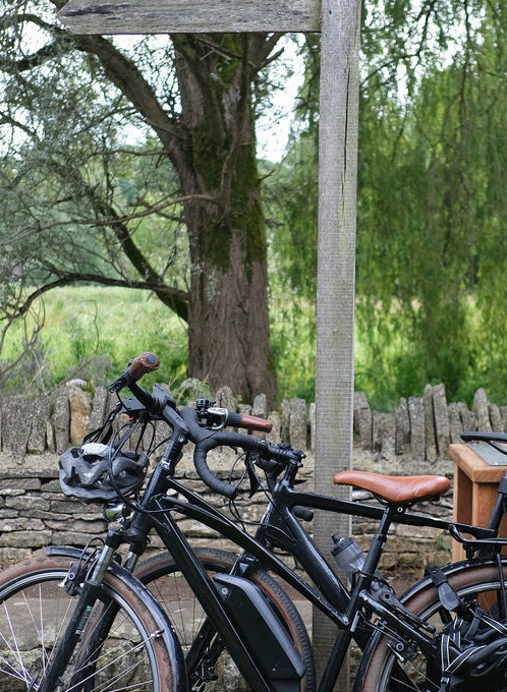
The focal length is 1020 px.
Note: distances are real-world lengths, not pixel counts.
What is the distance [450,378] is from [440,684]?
5.06 metres

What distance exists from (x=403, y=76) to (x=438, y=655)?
19.1ft

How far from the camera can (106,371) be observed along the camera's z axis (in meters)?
7.91

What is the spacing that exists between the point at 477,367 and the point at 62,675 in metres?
5.27

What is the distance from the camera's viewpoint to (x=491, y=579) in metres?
2.83

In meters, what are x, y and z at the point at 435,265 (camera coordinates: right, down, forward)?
(1.37, -0.61, 7.65)

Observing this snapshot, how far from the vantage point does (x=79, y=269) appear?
27.6 ft

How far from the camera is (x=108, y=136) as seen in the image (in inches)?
312

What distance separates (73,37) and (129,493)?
519cm

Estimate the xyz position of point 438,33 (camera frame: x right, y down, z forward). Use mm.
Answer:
(1392, -2351, 7693)

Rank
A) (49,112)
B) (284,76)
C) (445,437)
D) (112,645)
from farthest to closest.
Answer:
(284,76)
(49,112)
(445,437)
(112,645)

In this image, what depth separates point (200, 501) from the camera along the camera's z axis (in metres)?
3.08

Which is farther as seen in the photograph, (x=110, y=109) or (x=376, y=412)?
(x=110, y=109)

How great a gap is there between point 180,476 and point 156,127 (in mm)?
3218

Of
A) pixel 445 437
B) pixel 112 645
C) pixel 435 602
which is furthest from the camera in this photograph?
pixel 445 437

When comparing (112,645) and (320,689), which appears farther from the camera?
(112,645)

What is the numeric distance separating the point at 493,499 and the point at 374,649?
2.00ft

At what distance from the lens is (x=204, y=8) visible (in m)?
3.58

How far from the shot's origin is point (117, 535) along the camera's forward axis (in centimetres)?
298

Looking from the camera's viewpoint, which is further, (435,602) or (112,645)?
(112,645)

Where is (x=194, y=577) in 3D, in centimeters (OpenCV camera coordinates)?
(-17, 68, 299)

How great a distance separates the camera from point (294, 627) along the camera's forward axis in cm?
302

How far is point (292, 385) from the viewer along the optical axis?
8.40 meters
